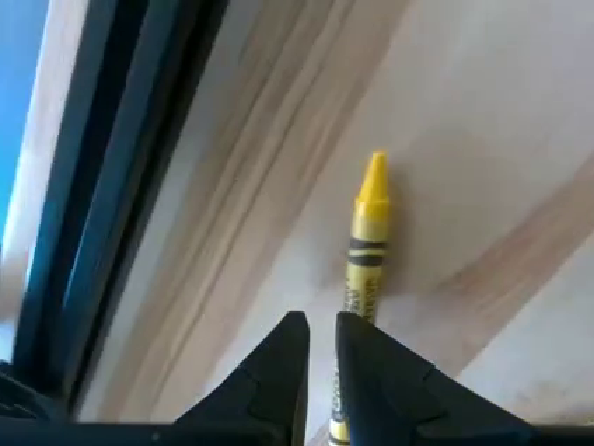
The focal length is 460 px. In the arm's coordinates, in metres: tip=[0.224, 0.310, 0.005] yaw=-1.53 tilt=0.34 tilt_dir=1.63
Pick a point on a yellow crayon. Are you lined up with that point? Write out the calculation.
Yellow crayon: at (371, 202)
Going straight down, the gripper lands at: (340, 311)
Offset right in the image ≈ 0.007 m
Offset up in the image ≈ 0.032 m
Image right, in the arm's axes = (cos(yaw), sin(yaw)) = (cos(-1.53), sin(-1.53)) = (0.041, -0.999)
Image up, in the arm's axes = (-sin(yaw), cos(yaw)) = (0.999, 0.041)
Move = offset right × image right + offset up × image up = 0.007 × (0.041, -0.999) + 0.032 × (0.999, 0.041) = (0.032, -0.006) m
Target = tip + move = (0.224, 0.310) + (0.032, -0.006) = (0.256, 0.304) m
Distance to move = √(0.032² + (-0.006)²) = 0.033 m
Lined up (within 0.02 m)? 0.033 ≥ 0.02, so no
